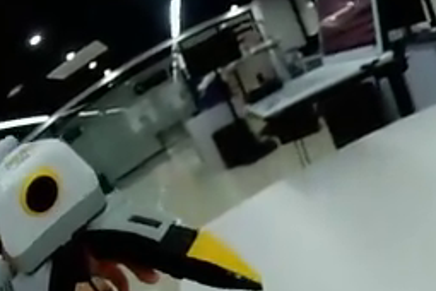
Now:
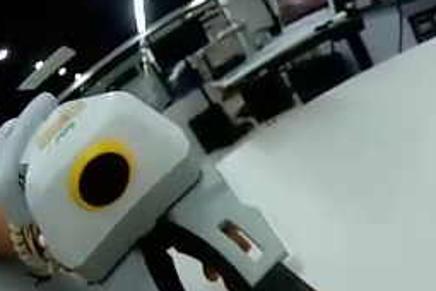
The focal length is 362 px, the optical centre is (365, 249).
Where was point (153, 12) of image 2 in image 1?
[188, 19]
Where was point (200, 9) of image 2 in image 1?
[235, 21]
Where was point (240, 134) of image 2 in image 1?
[264, 153]
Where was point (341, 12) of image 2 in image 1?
[387, 52]
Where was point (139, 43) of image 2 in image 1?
[171, 48]
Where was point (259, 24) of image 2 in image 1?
[291, 43]
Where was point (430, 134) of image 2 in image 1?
out of view
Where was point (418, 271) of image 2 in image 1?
out of view
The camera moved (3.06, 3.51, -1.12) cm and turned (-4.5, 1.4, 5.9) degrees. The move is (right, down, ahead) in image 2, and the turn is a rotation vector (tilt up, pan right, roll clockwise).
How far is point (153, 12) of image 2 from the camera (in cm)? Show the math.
Same point in image 1: (188, 19)
Lens distortion: too large to triangulate
Estimated depth ~ 363.7 cm
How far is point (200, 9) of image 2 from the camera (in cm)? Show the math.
Same point in image 1: (235, 21)
Lens distortion: too large to triangulate
Estimated depth ~ 398.4 cm
